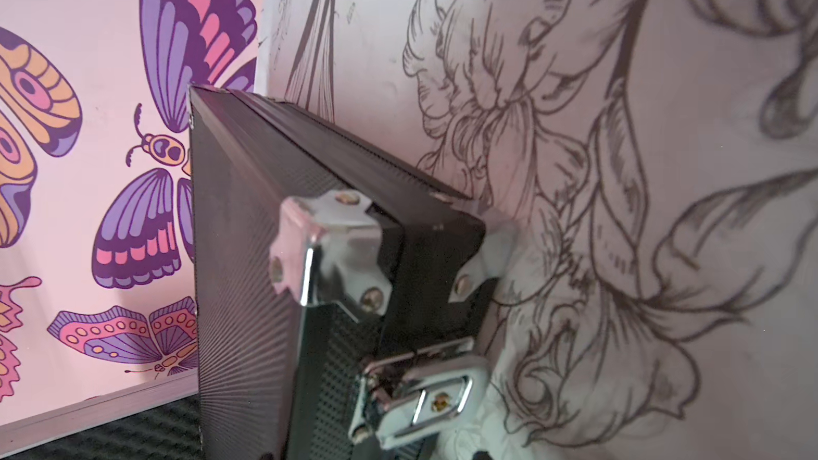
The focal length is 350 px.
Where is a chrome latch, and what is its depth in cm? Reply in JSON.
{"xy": [420, 394], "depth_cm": 9.1}
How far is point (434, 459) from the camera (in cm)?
13.8
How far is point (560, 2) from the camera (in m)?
0.084
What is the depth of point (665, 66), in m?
0.068
